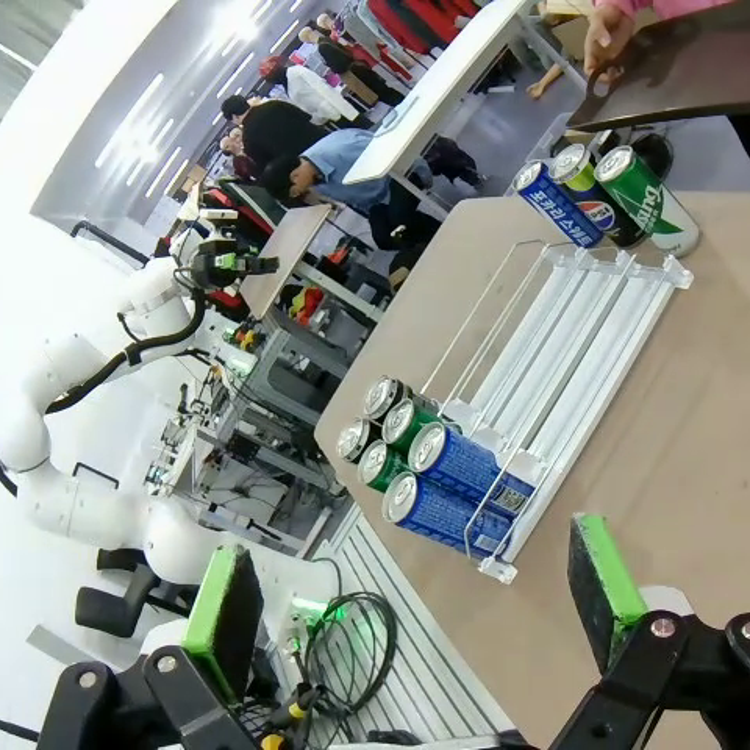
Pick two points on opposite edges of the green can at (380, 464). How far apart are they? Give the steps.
Actual size ≈ 4.8 cm
Endpoints: (363, 480), (396, 451)
Apparent size = √((396 − 363)² + (480 − 451)²) = 44 px
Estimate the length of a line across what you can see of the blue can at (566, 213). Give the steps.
Actual size ≈ 13.6 cm
Endpoints: (522, 169), (596, 243)
Apparent size = √((596 − 522)² + (243 − 169)²) = 105 px
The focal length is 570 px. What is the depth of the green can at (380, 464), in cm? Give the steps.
Depth = focal length × actual size ÷ apparent size = 570 × 4.8 ÷ 44 = 62.2 cm
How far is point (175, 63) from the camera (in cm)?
385.3
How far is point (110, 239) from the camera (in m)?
4.114
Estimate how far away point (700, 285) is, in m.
0.553
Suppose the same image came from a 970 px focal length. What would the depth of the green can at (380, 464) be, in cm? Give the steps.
Depth = focal length × actual size ÷ apparent size = 970 × 4.8 ÷ 44 = 105.8 cm
